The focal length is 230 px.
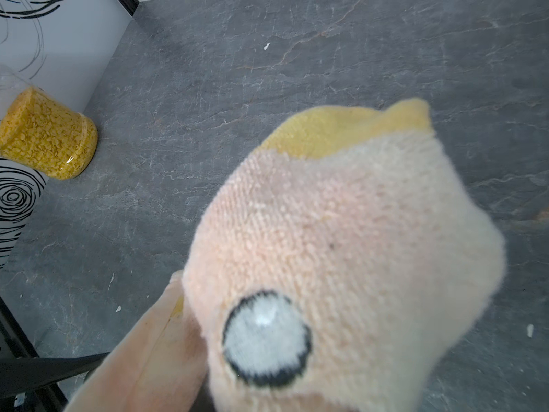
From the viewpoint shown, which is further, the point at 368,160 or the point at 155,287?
the point at 155,287

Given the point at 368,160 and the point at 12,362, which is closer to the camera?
the point at 368,160

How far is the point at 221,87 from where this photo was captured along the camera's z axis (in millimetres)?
369

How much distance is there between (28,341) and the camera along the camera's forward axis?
36.1cm

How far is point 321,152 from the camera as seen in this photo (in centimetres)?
7.1

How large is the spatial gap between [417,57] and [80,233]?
1.854 ft

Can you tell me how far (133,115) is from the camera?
428mm

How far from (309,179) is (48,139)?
20.29 inches

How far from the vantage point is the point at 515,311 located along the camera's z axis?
0.199 m

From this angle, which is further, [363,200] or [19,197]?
[19,197]

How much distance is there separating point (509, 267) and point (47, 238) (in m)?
0.678

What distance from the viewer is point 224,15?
417 millimetres

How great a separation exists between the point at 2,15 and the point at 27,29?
38 millimetres

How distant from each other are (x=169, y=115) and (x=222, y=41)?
0.154 meters

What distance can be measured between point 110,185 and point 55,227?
15.7 cm

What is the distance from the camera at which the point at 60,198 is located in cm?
43.5

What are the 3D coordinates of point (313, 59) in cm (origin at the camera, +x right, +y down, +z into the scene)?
(5.2, -19.0, 32.6)

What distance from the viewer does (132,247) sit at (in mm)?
339

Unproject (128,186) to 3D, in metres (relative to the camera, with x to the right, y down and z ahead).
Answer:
(-0.257, -0.032, 0.379)

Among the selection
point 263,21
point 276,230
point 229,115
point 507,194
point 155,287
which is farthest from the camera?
point 263,21

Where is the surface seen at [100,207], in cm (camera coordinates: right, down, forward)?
(-31.7, 0.2, 38.8)

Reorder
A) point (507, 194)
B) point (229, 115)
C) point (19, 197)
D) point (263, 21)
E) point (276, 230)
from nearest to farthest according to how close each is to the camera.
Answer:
point (276, 230), point (507, 194), point (229, 115), point (263, 21), point (19, 197)

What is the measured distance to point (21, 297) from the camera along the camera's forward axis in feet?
1.290
